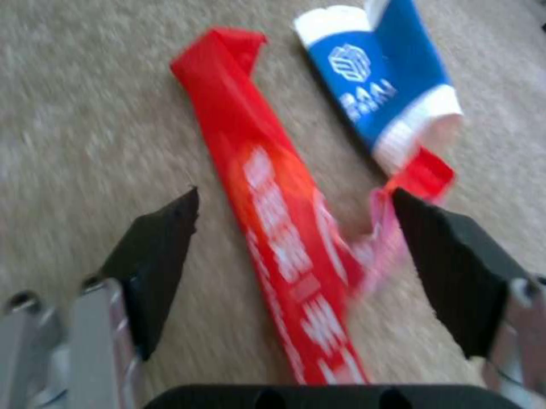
point (21,91) depth beyond point (37,258):
25 mm
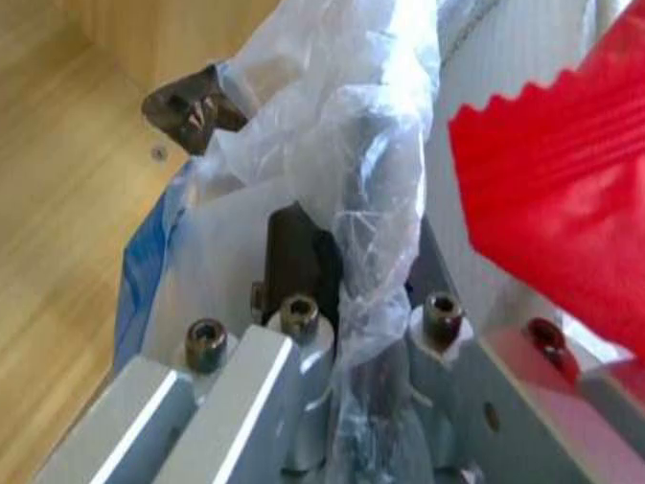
point (6,426) depth beyond point (217,439):
222 mm
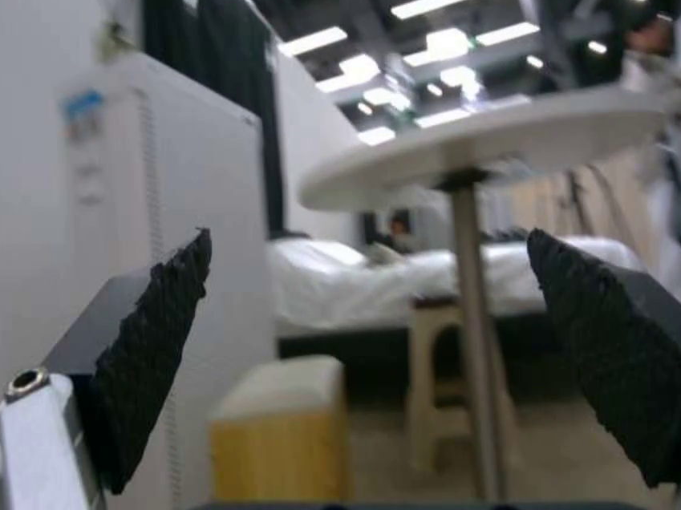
point (462,240) depth beyond point (568,155):
118 mm
